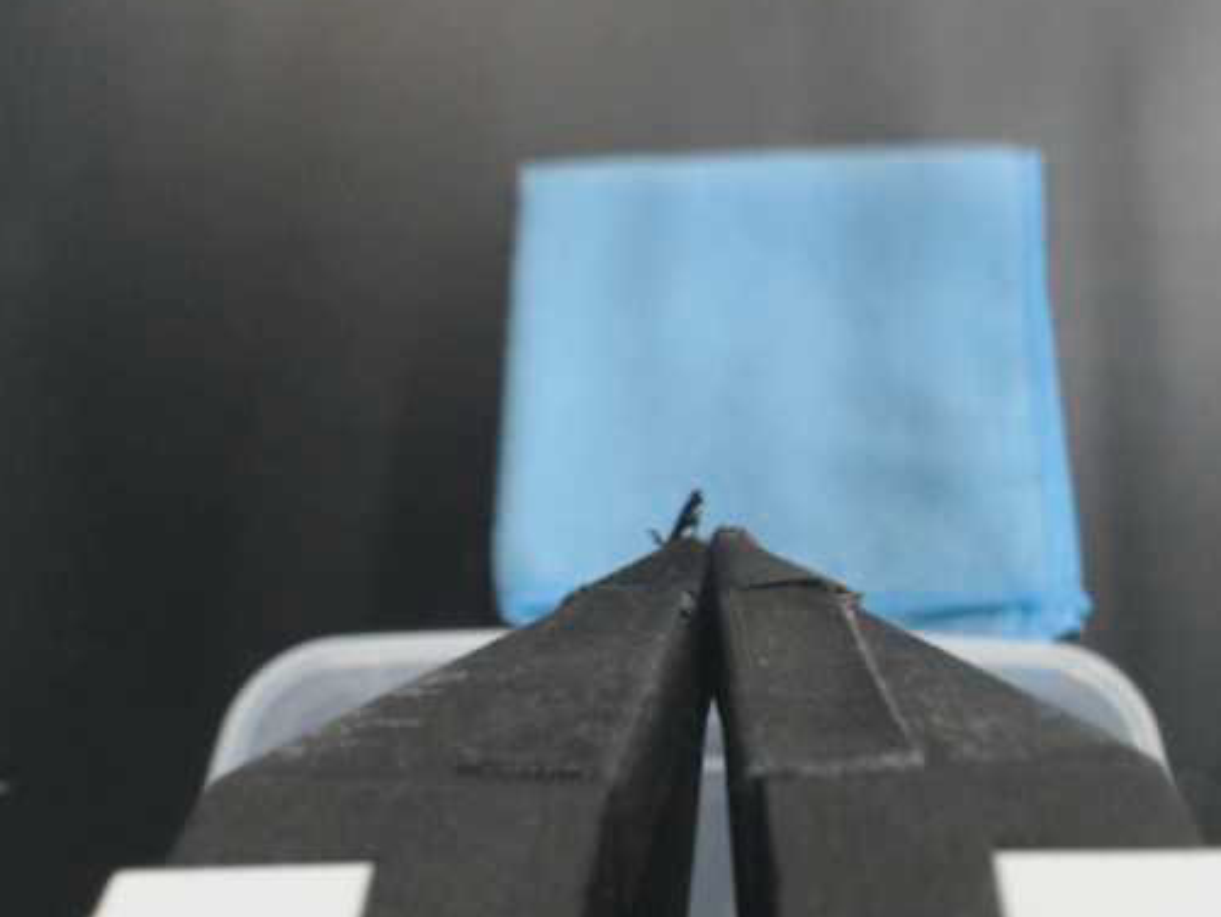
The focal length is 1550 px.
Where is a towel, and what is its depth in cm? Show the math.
Pixel: (781, 380)
Endpoints: (504, 394), (1059, 394)
Span in the image = 1059 - 504 = 555 px
Physical span: about 15.7 cm
Distance from the camera = focal length * physical span / span in the image = 1550 * 15.7 / 555 = 43.8 cm
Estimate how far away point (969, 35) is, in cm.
49.2
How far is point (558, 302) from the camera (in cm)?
44.9
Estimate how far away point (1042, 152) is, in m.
0.472
